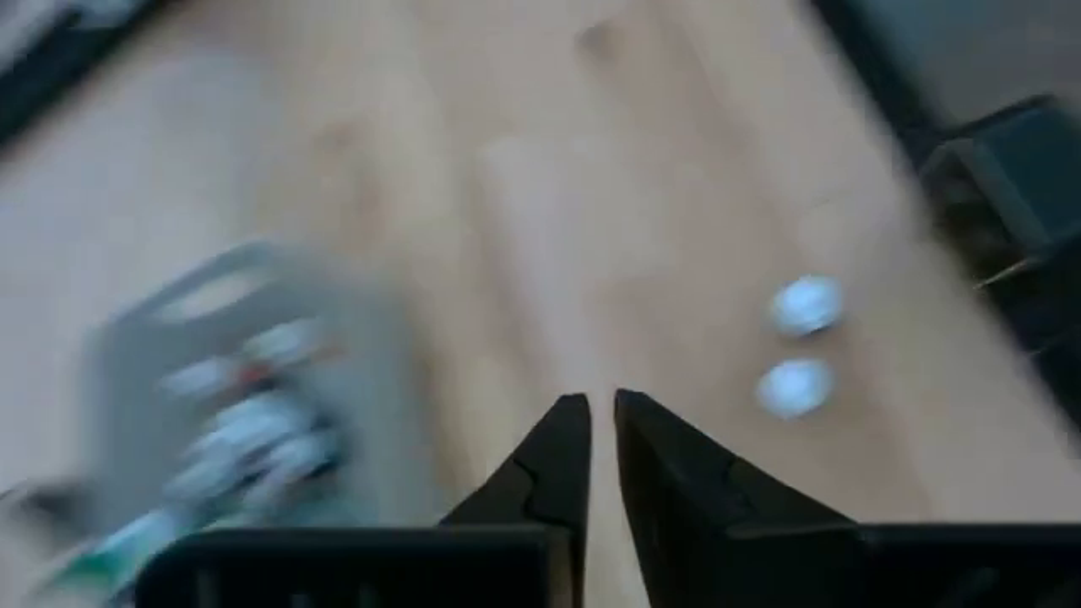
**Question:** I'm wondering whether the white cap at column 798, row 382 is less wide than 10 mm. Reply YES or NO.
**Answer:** NO

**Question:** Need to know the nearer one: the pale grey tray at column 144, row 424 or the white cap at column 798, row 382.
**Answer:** the white cap

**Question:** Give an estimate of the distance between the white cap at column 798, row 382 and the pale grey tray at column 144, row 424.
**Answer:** 12.5 in

